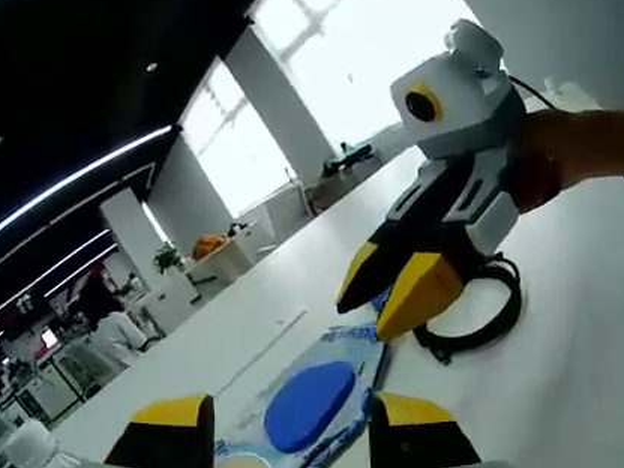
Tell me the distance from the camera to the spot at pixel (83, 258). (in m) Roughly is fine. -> about 5.0 m
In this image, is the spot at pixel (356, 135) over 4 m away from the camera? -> no
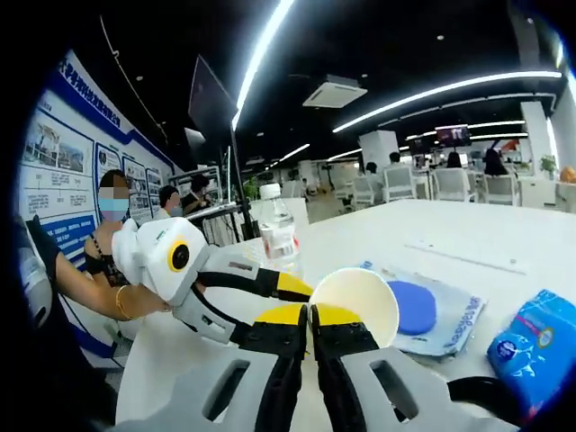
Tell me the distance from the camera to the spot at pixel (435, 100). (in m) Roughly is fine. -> about 3.1 m
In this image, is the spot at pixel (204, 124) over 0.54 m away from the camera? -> yes
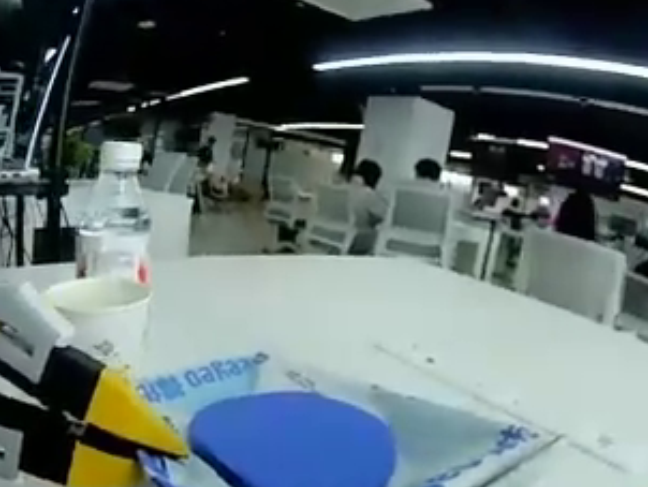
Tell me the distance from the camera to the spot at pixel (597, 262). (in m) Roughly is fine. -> about 2.2 m
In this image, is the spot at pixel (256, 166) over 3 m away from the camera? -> yes
